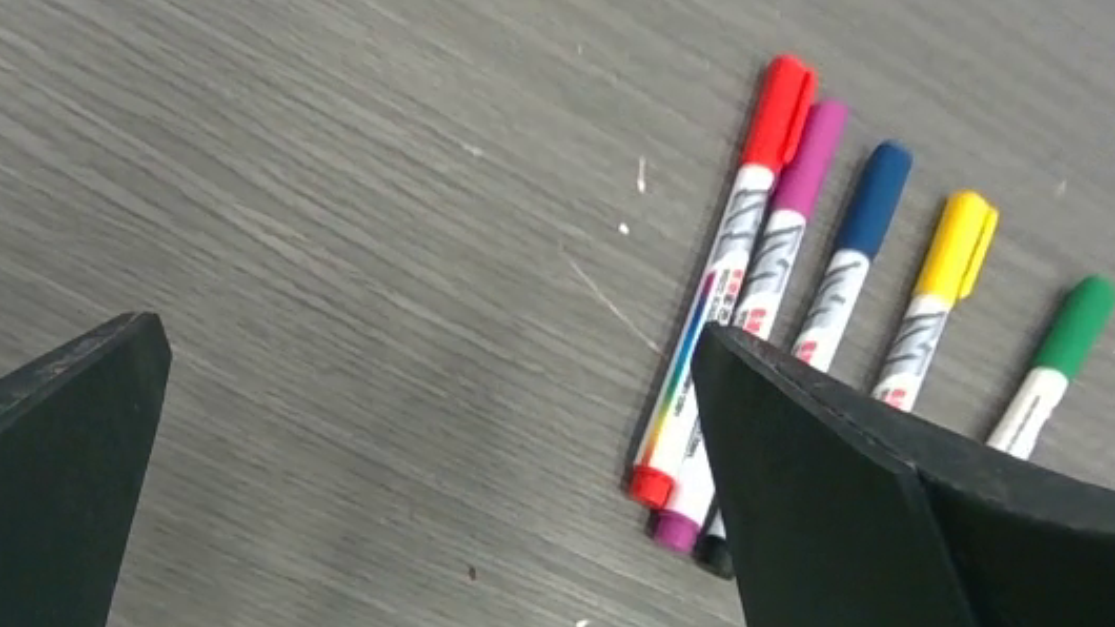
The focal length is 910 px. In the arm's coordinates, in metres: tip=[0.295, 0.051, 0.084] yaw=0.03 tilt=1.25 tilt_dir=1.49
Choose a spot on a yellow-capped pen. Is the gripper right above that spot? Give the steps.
Yellow-capped pen: pixel (968, 215)
Going straight down, the gripper lands at: (336, 413)
Error right in the image ≈ 0.189 m
Error up in the image ≈ 0.066 m
Image right, in the arm's axes = (cos(yaw), sin(yaw)) = (cos(0.03), sin(0.03)) = (1.000, 0.030)
Image up, in the arm's axes = (-sin(yaw), cos(yaw)) = (-0.030, 1.000)
Move = error right × image right + error up × image up = 0.189 × (1.000, 0.030) + 0.066 × (-0.030, 1.000) = (0.187, 0.072) m
Target = tip + move = (0.295, 0.051) + (0.187, 0.072) = (0.482, 0.123) m
Length of the move = √(0.187² + 0.072²) = 0.200 m
Lined up (within 0.02 m)? 0.200 ≥ 0.02, so no
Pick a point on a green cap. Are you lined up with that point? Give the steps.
Green cap: pixel (1086, 306)
Going straight down, the gripper lands at: (336, 413)
Error right in the image ≈ 0.232 m
Error up in the image ≈ 0.042 m
Image right, in the arm's axes = (cos(yaw), sin(yaw)) = (cos(0.03), sin(0.03)) = (1.000, 0.030)
Image up, in the arm's axes = (-sin(yaw), cos(yaw)) = (-0.030, 1.000)
Move = error right × image right + error up × image up = 0.232 × (1.000, 0.030) + 0.042 × (-0.030, 1.000) = (0.231, 0.049) m
Target = tip + move = (0.295, 0.051) + (0.231, 0.049) = (0.526, 0.100) m
Length of the move = √(0.231² + 0.049²) = 0.236 m
Lined up (within 0.02 m)? 0.236 ≥ 0.02, so no
